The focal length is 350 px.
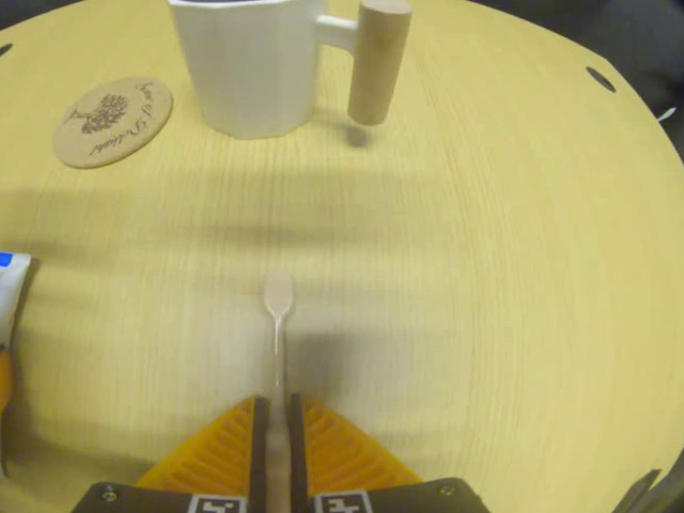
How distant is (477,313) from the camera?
16.9 centimetres

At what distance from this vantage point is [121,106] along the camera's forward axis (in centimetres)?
18.2

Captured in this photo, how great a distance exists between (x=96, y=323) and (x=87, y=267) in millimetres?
35

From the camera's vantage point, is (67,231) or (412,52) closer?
(67,231)

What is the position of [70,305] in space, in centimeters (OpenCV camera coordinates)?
(-13.5, 2.6, 13.6)

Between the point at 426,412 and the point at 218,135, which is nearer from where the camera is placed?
the point at 426,412

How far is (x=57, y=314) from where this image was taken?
13.3 centimetres

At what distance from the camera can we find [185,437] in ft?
0.413

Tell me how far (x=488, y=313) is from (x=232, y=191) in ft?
0.491

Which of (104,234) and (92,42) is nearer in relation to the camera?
(104,234)

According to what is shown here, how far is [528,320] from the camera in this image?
0.567ft

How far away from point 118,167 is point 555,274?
10.54 inches

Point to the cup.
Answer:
(250, 49)

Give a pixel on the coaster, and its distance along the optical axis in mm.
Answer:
[112, 122], 176 mm

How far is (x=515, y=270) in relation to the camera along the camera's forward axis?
0.596 feet

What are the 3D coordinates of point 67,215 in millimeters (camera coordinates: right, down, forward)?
(-151, -31, 153)

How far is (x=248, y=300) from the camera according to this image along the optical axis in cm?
15.3

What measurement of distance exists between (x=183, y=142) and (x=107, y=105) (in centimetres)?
7.8

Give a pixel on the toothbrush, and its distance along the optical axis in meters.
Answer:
(278, 306), 0.153 meters

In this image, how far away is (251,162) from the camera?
18.1 centimetres
